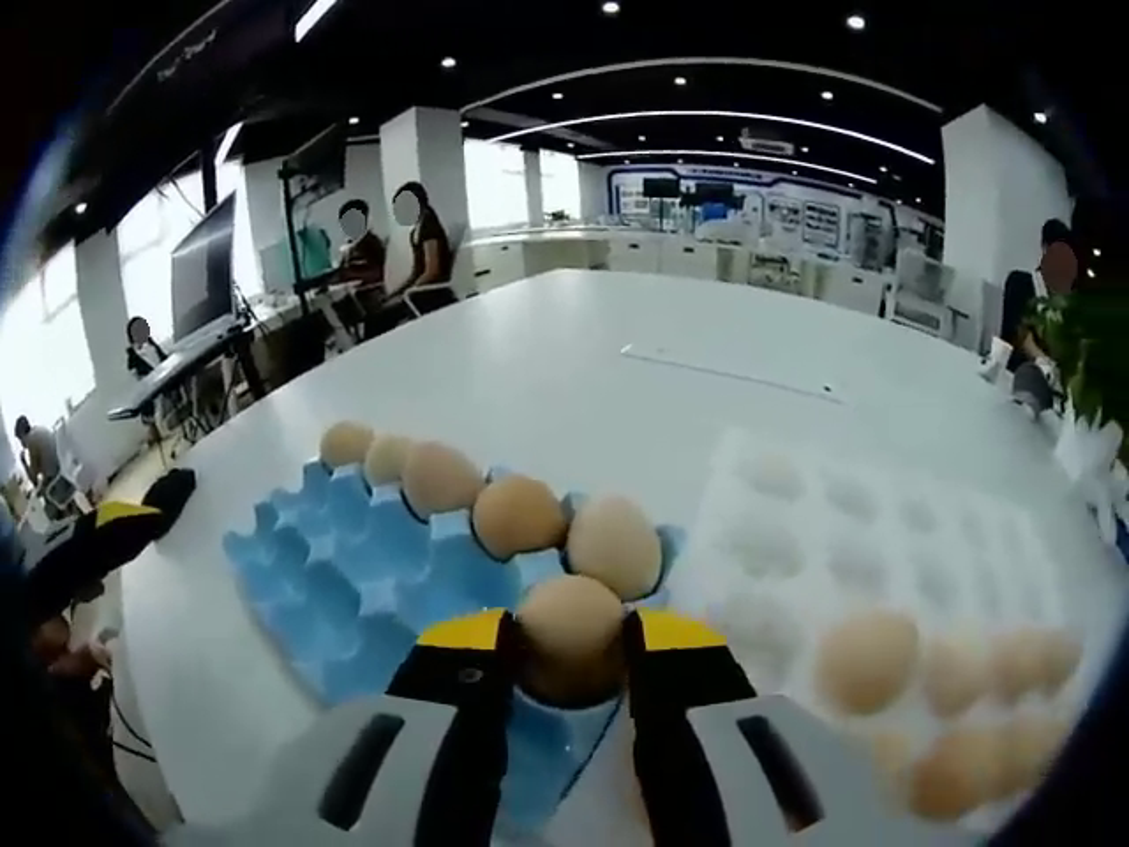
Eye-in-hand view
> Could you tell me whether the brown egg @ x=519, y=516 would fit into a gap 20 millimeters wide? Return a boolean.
False
